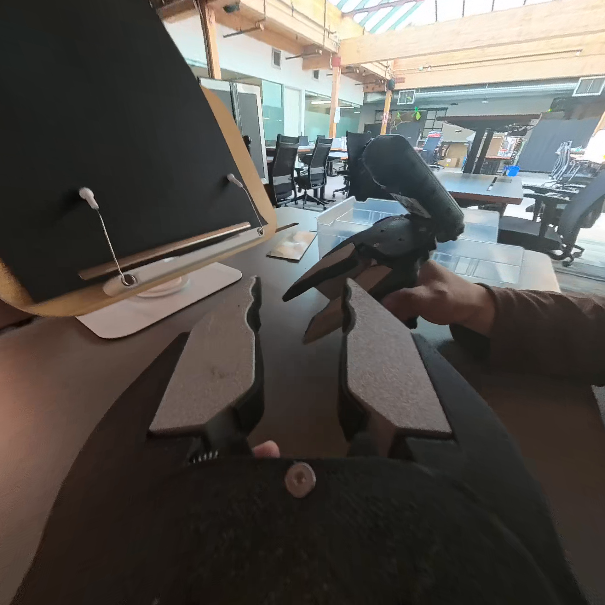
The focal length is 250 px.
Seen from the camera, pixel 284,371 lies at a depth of 11 in.
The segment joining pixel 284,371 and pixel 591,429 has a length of 11 in.
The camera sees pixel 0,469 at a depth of 7 in.
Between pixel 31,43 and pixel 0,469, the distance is 14 in.
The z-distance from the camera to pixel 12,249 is 8 in.
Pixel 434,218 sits 9 in from the camera.
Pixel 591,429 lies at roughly 9 in from the camera.
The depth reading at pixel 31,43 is 9 in.
